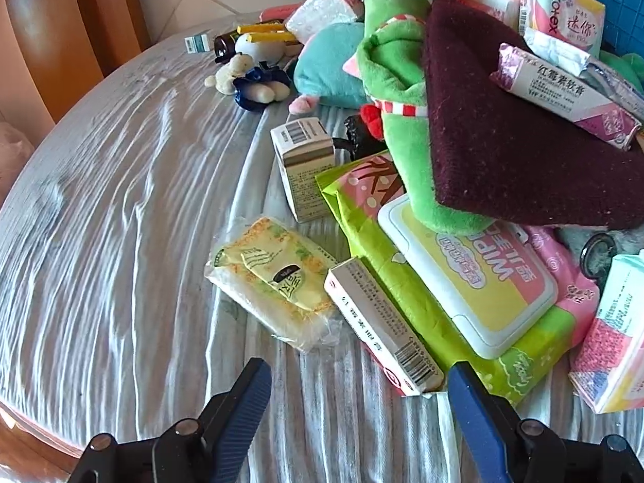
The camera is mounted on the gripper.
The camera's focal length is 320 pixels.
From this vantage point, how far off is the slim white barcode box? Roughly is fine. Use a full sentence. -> In camera coordinates, the slim white barcode box has a depth of 14 centimetres.
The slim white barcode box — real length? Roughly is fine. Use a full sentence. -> The span of the slim white barcode box along its longest direction is 7 centimetres.
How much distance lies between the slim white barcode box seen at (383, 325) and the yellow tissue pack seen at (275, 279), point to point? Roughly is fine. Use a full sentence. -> Between the slim white barcode box and the yellow tissue pack, the distance is 6 centimetres.
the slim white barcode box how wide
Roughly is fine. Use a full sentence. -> The slim white barcode box has a width of 2 centimetres.
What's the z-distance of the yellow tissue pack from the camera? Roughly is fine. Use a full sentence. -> The estimated depth of the yellow tissue pack from the camera is 16 centimetres.
